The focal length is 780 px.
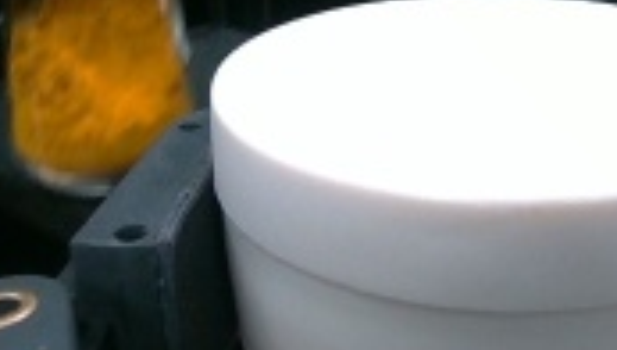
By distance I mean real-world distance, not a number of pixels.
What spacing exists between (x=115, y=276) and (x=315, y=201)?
2.3 centimetres

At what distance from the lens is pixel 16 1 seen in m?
0.26

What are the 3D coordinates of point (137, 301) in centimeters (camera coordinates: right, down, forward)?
(-1.5, 1.1, 7.4)

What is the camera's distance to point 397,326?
62 mm

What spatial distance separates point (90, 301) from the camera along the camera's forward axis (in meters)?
0.07

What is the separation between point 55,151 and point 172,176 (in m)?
0.20

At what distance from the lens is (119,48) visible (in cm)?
25.9

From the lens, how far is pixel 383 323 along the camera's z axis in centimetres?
6.3

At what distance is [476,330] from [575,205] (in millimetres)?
13

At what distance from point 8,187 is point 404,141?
0.25 meters

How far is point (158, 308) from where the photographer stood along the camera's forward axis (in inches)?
2.89

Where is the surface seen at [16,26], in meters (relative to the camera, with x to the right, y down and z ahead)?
(-0.093, -0.048, 0.260)

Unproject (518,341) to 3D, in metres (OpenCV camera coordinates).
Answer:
(0.016, 0.013, 0.060)

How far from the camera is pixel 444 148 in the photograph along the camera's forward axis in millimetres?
62

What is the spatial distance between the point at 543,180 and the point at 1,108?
1.079 feet

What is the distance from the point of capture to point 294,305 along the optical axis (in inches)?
2.71

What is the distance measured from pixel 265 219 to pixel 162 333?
0.054 feet

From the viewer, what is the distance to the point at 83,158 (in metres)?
0.27
